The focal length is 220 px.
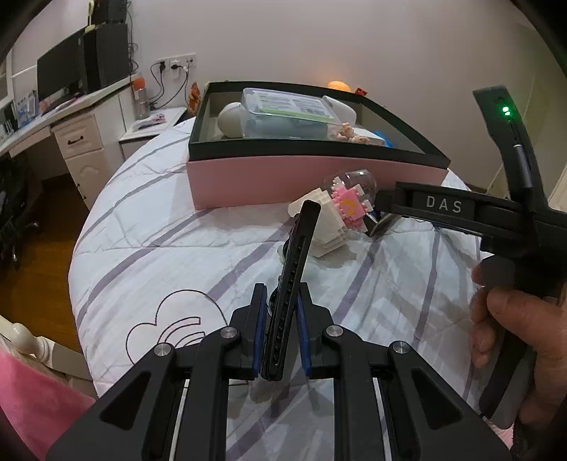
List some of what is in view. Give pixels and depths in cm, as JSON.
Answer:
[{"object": "slim black slotted bar", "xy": [292, 284], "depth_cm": 10.6}]

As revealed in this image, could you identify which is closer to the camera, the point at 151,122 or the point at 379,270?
the point at 379,270

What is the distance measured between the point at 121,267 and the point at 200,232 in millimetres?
66

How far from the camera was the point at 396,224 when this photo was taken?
0.19m

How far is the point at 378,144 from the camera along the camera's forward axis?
24.5 cm

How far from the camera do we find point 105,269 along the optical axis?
12.0 cm

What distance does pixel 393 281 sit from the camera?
145 mm

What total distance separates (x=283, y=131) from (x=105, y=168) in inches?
42.33

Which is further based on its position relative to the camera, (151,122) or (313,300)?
(151,122)

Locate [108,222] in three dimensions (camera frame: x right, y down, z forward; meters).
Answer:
(-0.147, -0.010, 0.147)

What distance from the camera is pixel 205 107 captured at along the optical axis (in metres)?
0.24

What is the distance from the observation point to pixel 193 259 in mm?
138

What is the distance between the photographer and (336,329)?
0.08 metres

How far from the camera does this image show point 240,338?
0.245 feet

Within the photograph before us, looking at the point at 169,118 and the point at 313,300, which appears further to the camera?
the point at 169,118

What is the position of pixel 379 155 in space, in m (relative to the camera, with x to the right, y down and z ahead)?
(0.091, -0.070, 0.172)

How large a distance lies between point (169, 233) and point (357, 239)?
0.15m

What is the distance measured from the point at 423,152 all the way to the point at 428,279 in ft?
0.60
